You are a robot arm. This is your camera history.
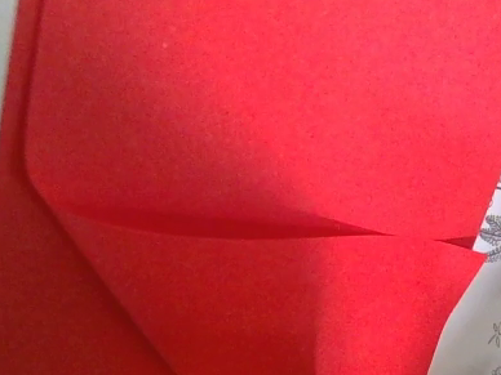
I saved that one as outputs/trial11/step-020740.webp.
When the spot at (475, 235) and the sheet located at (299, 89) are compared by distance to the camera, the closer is the sheet located at (299, 89).
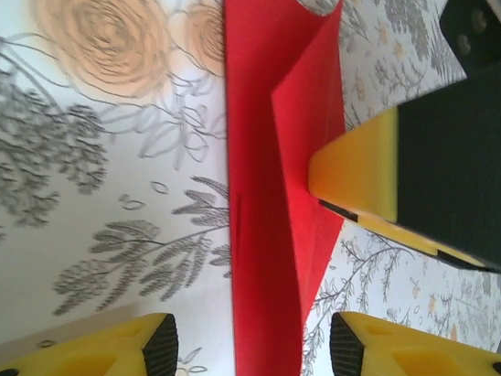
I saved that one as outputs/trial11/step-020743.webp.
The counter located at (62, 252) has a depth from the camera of 3.3 in.
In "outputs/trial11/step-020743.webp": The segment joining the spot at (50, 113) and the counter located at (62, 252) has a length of 1.3 in.
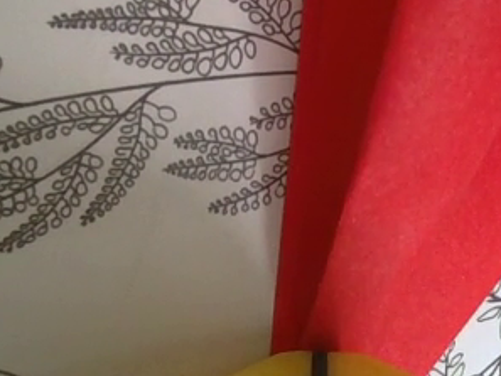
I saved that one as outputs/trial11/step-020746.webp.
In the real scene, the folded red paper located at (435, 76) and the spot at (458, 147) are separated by 0.5 in, point to point.
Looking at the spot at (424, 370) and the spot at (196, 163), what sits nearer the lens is the spot at (196, 163).
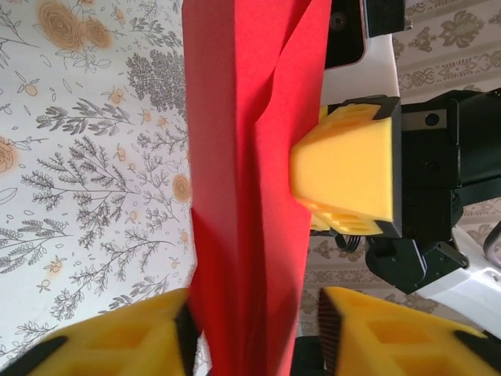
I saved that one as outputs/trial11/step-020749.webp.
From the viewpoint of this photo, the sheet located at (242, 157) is 2.9 in away.
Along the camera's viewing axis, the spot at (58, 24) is 11.1 in out.
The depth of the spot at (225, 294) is 3.1 in.
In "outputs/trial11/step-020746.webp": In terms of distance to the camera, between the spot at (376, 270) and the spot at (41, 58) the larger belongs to the spot at (376, 270).
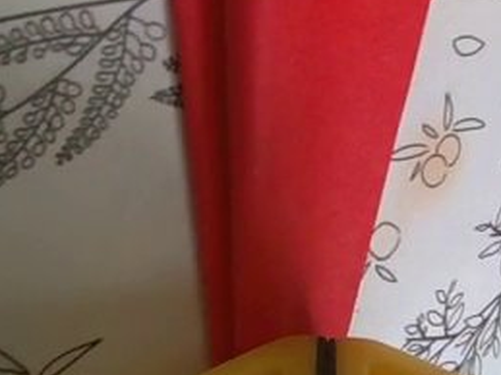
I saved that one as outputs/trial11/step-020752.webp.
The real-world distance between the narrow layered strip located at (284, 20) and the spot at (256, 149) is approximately 0.6 in.
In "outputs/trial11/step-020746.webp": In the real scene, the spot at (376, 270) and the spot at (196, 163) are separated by 1.2 in, point to point.
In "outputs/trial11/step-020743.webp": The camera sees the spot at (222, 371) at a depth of 4.6 in.
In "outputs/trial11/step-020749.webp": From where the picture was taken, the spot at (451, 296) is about 10.6 in away.
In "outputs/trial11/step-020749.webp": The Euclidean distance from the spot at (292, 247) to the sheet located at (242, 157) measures 1.3 in.
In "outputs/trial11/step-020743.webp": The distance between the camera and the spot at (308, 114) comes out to 5.6 in.
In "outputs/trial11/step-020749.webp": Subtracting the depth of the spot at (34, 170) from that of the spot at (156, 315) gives -6.8 in.
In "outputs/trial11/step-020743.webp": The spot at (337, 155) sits 4.9 in from the camera.
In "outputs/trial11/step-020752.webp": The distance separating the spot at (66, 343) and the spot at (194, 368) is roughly 0.7 in.
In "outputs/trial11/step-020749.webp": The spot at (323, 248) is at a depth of 29.5 in.
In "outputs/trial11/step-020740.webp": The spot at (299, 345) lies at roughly 3.3 in from the camera.
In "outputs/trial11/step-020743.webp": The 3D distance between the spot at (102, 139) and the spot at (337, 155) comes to 3.0 in.
